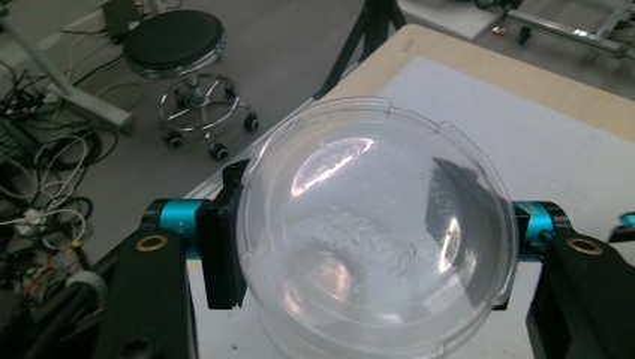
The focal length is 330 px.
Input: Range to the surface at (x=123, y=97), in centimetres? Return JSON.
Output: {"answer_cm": 150.5}
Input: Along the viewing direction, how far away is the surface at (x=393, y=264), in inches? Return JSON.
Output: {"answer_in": 3.3}
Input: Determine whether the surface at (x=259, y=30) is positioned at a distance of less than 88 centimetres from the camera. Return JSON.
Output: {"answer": false}
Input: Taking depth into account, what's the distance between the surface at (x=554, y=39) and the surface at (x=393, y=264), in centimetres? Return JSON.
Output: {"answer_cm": 196.0}
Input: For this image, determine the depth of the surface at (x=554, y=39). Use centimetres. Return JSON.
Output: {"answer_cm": 154.1}
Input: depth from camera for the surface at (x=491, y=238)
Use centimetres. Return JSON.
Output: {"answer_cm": 8.3}
